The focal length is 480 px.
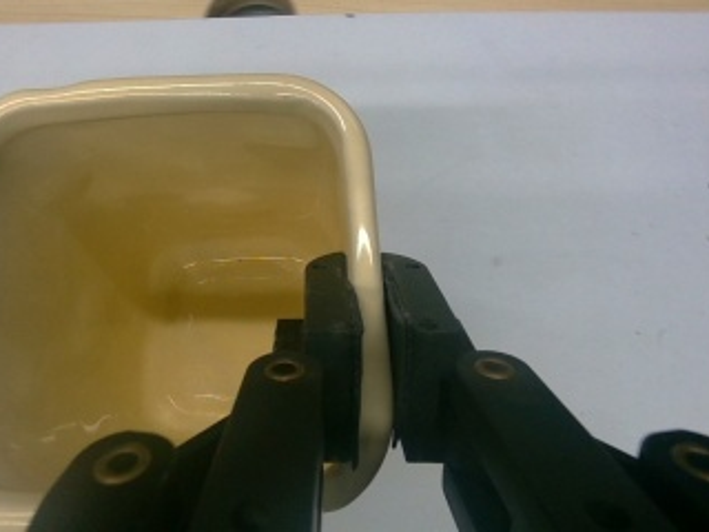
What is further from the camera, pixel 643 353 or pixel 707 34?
pixel 707 34

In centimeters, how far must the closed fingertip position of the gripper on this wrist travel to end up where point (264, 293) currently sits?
8.3

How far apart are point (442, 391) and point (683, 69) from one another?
0.233m

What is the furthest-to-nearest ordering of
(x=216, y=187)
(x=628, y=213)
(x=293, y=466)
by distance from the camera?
(x=628, y=213) → (x=216, y=187) → (x=293, y=466)

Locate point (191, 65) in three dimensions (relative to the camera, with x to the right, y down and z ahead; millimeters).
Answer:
(-79, -97, 226)

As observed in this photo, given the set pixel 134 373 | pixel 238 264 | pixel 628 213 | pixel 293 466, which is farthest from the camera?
pixel 628 213

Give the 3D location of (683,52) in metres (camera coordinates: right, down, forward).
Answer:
(0.151, -0.099, 0.231)

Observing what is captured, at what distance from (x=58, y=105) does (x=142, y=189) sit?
1.71 inches

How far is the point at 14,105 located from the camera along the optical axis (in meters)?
0.091

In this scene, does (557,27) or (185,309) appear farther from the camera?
(557,27)

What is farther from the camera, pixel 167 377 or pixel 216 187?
pixel 167 377

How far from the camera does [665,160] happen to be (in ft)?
0.725

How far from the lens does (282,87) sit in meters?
0.096

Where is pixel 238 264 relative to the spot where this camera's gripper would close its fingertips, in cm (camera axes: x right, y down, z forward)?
(-4.7, -0.7, 7.5)

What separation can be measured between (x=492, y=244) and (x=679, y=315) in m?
0.080

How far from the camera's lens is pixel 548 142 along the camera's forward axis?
0.726ft

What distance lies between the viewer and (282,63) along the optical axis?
0.745 feet

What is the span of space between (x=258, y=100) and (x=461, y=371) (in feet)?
0.214

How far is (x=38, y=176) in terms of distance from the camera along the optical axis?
10.6 centimetres

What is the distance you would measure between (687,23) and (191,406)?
278mm

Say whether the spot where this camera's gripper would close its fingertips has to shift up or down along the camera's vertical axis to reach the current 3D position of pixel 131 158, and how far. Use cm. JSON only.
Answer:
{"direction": "up", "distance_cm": 3.3}

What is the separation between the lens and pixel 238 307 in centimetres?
18.5

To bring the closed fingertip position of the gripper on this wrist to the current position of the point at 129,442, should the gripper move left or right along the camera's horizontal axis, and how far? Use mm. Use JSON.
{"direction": "left", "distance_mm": 28}

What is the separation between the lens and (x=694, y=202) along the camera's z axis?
21.7cm

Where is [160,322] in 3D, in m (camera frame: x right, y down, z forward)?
(-0.074, 0.021, 0.178)

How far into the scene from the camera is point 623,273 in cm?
21.1

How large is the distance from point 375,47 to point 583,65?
0.096 metres
